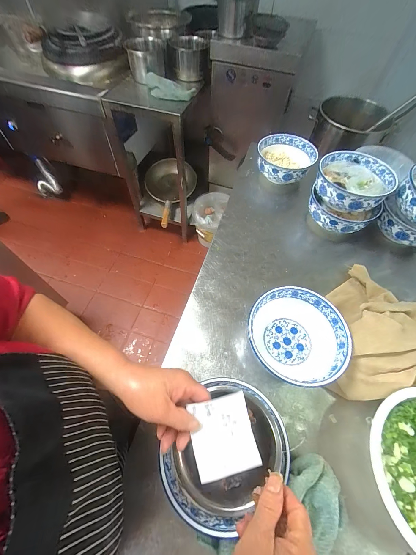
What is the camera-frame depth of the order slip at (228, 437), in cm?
27.0
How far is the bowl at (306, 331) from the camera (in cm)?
44.2
